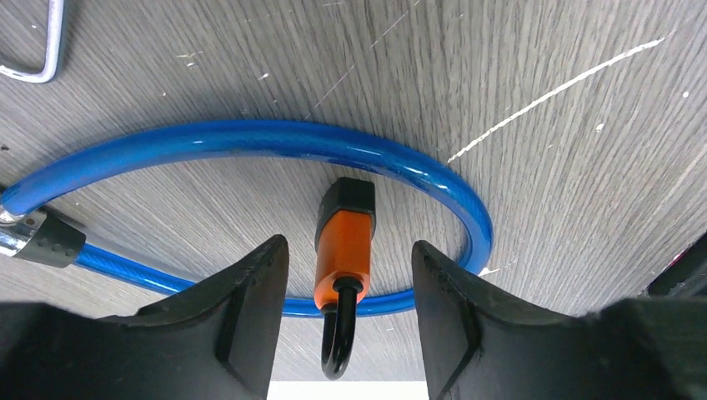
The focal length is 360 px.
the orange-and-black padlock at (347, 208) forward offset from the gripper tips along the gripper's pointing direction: 0.007 m.
